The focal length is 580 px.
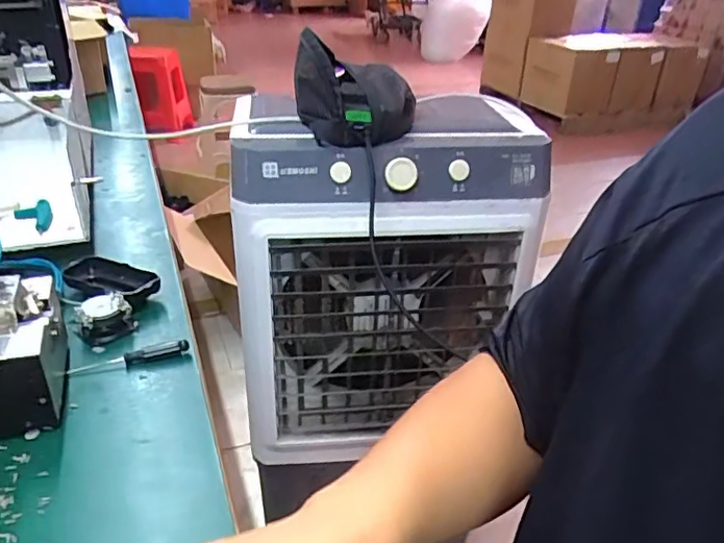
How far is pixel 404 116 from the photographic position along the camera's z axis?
2.467ft

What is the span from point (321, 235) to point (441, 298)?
0.196 meters

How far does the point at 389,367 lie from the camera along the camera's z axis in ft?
2.805

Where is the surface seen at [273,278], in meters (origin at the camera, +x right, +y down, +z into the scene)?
(-0.116, 0.010, 0.753)

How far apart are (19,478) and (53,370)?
11.4 cm

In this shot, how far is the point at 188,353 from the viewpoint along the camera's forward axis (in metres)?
0.577

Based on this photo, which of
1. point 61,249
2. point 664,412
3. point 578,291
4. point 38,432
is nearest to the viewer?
point 664,412

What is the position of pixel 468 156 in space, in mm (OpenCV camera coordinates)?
(132, -142, 727)

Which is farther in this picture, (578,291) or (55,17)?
(55,17)

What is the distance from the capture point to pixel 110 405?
502 mm

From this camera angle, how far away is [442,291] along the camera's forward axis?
79.9 cm

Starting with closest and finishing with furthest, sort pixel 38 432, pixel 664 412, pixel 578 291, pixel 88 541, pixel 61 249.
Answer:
1. pixel 664 412
2. pixel 578 291
3. pixel 88 541
4. pixel 38 432
5. pixel 61 249

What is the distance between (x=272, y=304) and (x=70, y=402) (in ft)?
1.016

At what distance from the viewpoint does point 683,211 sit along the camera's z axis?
28.1 centimetres

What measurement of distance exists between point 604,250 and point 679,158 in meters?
0.059

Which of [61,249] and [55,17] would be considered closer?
[61,249]

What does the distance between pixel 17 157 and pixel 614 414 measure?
0.803 metres

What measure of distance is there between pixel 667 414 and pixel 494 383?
160mm

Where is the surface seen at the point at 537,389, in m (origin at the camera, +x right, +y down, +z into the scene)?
(0.113, 0.076, 0.376)

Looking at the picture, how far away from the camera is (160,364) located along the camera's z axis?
0.552 m

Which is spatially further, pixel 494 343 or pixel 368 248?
pixel 368 248

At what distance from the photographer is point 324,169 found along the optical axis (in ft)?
2.310

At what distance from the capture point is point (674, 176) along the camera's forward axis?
293 millimetres
